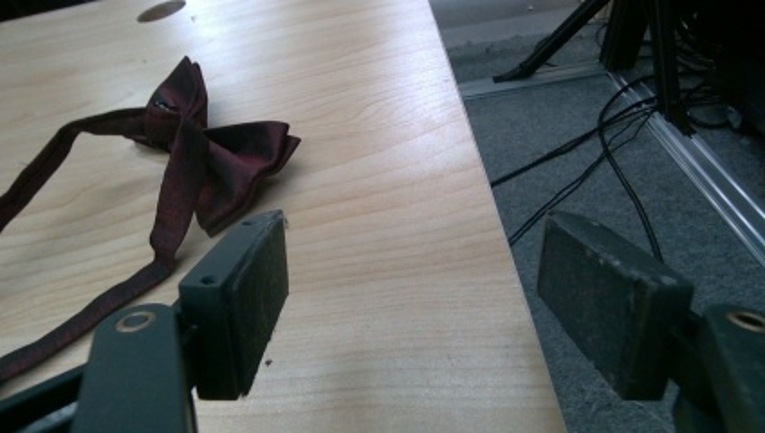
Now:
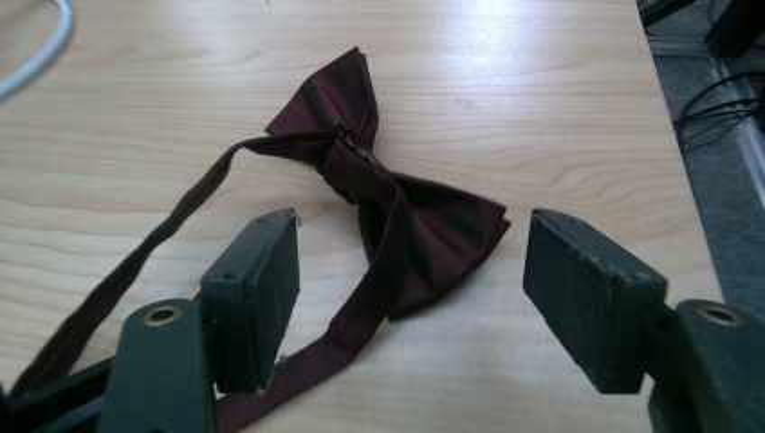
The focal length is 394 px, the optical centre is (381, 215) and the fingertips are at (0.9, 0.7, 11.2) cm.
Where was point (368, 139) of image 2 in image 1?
[195, 115]
